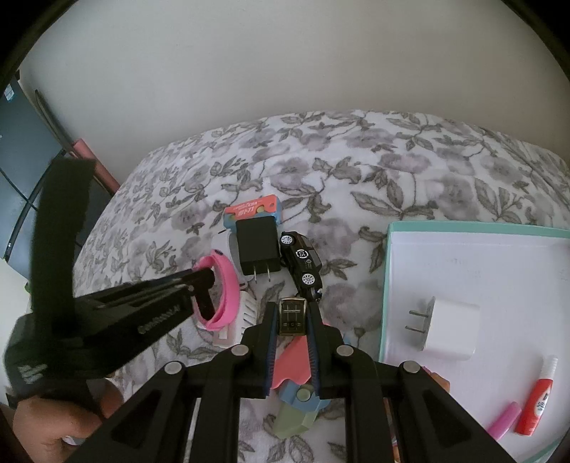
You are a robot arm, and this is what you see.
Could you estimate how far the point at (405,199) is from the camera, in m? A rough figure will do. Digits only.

0.21

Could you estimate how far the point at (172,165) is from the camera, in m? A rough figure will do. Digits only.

0.48

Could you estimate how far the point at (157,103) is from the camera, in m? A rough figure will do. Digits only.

0.50

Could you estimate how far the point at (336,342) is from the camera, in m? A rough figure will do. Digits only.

0.09

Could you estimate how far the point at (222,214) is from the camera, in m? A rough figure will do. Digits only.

0.29

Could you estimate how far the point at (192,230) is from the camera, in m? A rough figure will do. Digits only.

0.30

